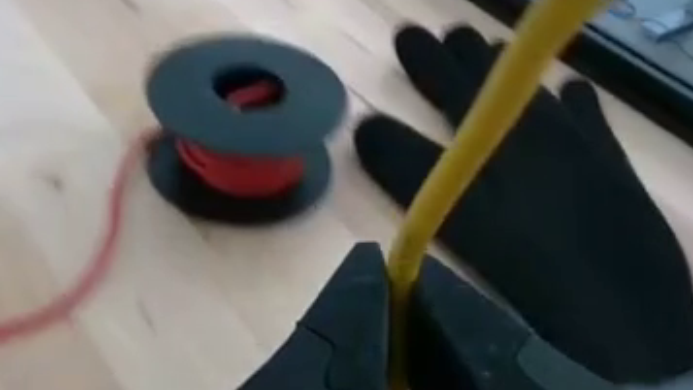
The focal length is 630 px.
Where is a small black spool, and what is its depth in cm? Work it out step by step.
Location: (214, 65)
Endpoints: (164, 130), (332, 130)
Size in pixels = 332 − 164 = 168 px
Actual size ≈ 5.2 cm
Depth = focal length × actual size ÷ size in pixels = 630 × 5.2 ÷ 168 = 19.5 cm
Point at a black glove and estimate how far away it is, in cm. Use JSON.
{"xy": [556, 226], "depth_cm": 22.0}
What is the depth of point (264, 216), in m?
0.210
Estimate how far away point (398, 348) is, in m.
0.092
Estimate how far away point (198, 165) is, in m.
0.213
